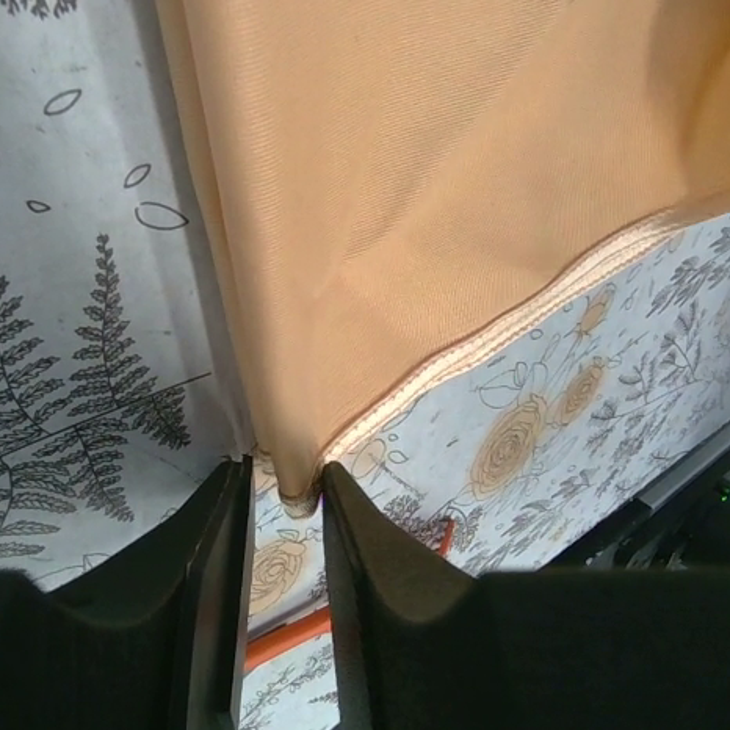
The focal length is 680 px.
<question>How far forward of the tool tip is the peach-orange cloth napkin at pixel (451,152), along the tool axis? Roughly is fine. Say it as you would aloud.</question>
<answer>four centimetres</answer>
<question>Please check if the fingers are aligned to the peach-orange cloth napkin at pixel (451,152) within 3.5 centimetres.</question>
<answer>no</answer>
